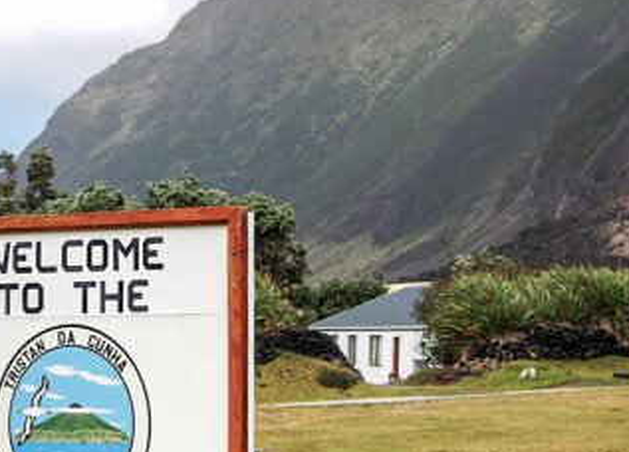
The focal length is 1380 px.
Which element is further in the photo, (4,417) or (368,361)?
(368,361)

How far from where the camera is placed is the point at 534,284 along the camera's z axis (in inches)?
1989

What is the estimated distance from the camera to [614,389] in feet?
122

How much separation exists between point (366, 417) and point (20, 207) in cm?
4534

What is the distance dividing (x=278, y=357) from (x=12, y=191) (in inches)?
1315

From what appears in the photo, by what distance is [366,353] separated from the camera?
217 feet

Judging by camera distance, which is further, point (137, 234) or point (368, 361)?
point (368, 361)

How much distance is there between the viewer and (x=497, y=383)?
43.5 metres

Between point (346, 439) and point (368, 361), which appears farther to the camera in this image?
point (368, 361)

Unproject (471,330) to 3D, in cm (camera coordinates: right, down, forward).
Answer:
(566, 376, 4947)

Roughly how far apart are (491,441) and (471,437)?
0.84 metres

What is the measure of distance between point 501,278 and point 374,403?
17.6 meters

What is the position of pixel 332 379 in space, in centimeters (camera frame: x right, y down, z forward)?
(60, 510, 4558)

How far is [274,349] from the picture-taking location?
47.7 metres

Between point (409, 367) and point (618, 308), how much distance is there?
15.7m

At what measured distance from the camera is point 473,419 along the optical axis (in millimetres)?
28008

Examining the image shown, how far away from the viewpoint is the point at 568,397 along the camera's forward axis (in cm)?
3401

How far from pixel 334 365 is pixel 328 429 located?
63.9 ft

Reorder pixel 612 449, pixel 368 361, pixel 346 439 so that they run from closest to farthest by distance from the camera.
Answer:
1. pixel 612 449
2. pixel 346 439
3. pixel 368 361

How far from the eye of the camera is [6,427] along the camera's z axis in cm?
829

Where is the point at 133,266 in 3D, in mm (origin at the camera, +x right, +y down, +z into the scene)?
(-1036, 236, 8000)

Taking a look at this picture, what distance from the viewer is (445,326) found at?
50454 mm

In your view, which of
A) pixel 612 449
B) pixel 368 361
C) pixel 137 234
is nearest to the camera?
pixel 137 234
